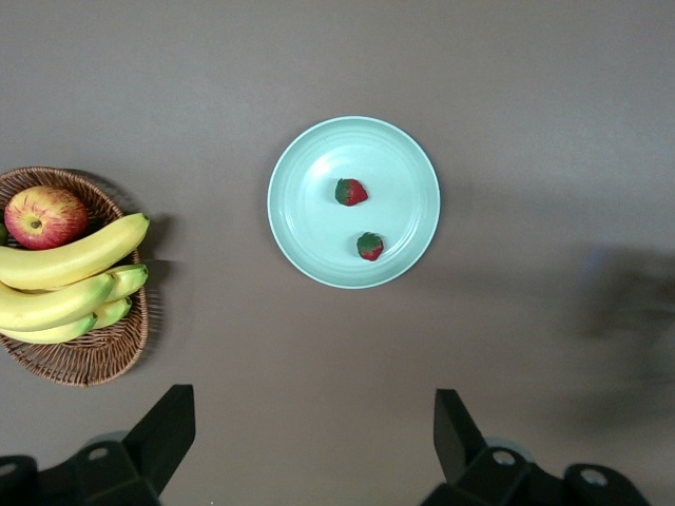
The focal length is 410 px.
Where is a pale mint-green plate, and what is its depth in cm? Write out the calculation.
Location: (307, 226)
Opposite edges: (267, 202), (440, 202)
Size in the image = 440 − 267 = 173 px
Actual size ≈ 20.0 cm
Distance = focal length × actual size ÷ size in the image = 410 × 20.0 ÷ 173 = 47.4 cm
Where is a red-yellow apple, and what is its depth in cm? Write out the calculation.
Location: (45, 216)
Opposite edges: (36, 186), (56, 246)
Size in the image = √((56 − 36)² + (246 − 186)²) = 63 px
Actual size ≈ 6.7 cm
Distance = focal length × actual size ÷ size in the image = 410 × 6.7 ÷ 63 = 43.6 cm
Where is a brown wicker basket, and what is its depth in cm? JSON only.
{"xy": [85, 364], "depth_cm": 53.8}
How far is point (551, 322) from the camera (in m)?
0.523
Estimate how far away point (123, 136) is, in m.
0.482
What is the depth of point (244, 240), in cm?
50.9
